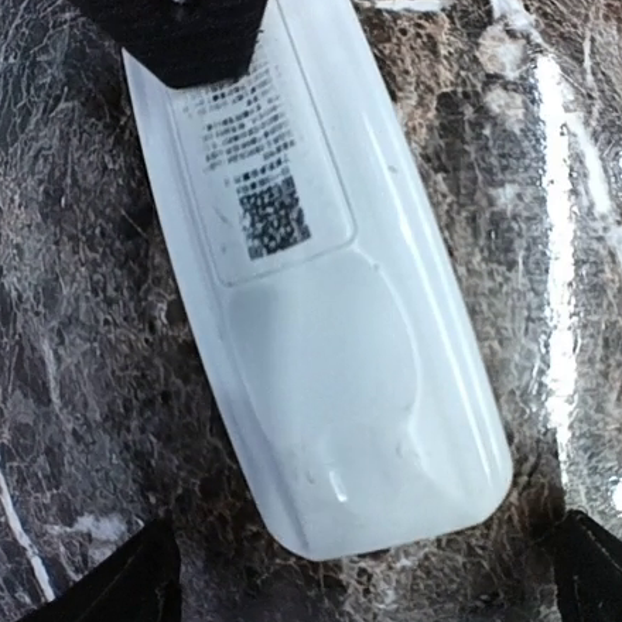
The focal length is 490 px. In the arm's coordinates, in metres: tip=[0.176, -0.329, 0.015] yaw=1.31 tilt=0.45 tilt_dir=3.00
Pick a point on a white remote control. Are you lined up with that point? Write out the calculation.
White remote control: pixel (335, 339)
Spot straight below the gripper: (369, 538)
Offset right in the image: about -0.004 m
Offset up in the image: about 0.046 m
Image right, in the arm's axes = (cos(yaw), sin(yaw)) = (cos(1.31), sin(1.31)) = (0.258, 0.966)
Image up, in the arm's axes = (-sin(yaw), cos(yaw)) = (-0.966, 0.258)
Move = offset right * image right + offset up * image up = -0.004 * (0.258, 0.966) + 0.046 * (-0.966, 0.258) = (-0.045, 0.008) m
New position = tip + move = (0.176, -0.329) + (-0.045, 0.008) = (0.131, -0.321) m
Distance to move = sqrt((-0.045)^2 + 0.008^2) = 0.046 m
Lined up (within 0.02 m)? 0.046 >= 0.02, so no
